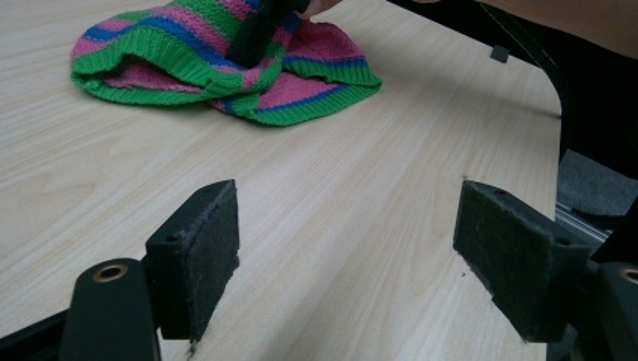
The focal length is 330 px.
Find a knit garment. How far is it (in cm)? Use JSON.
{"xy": [149, 60], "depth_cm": 20.9}
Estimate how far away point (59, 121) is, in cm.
19.4
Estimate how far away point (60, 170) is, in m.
0.172
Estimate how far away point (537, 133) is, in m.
0.303
